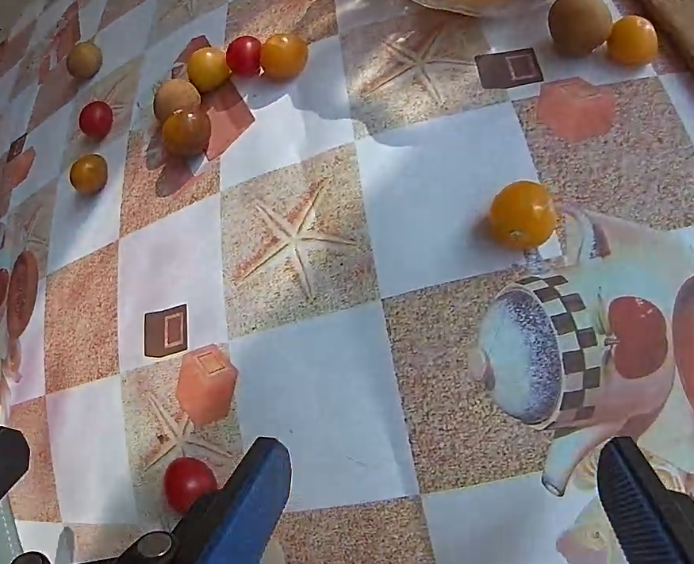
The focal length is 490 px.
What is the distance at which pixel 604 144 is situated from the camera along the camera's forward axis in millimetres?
155

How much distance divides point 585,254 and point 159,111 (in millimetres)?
199

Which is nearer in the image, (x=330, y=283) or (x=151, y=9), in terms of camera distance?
(x=330, y=283)

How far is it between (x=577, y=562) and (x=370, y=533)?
2.72 inches

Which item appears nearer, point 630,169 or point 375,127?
point 630,169

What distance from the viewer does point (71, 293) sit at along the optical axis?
232mm

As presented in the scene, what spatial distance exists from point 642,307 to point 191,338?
17.0cm

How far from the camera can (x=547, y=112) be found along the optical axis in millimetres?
166

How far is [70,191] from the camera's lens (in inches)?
10.08

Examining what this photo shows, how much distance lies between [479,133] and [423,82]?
0.119ft

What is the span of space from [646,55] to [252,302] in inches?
7.14

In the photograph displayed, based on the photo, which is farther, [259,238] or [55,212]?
[55,212]

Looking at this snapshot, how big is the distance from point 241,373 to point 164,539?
4.18 inches

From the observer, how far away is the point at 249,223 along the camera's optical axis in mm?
197

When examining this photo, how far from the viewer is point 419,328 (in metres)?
0.160

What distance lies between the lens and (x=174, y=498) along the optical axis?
0.521 feet

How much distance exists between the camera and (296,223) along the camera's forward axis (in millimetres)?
190

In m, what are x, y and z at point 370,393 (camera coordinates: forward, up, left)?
(0.161, -0.037, -0.007)

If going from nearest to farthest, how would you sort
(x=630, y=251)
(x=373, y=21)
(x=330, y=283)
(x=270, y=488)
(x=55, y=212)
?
(x=270, y=488)
(x=630, y=251)
(x=330, y=283)
(x=373, y=21)
(x=55, y=212)

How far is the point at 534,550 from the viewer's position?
0.128m

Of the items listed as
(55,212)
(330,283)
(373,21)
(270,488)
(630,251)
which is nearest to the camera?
(270,488)

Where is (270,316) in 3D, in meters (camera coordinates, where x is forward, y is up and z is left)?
(0.182, -0.012, 0.029)

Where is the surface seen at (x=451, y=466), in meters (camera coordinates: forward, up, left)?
(0.145, -0.059, -0.032)
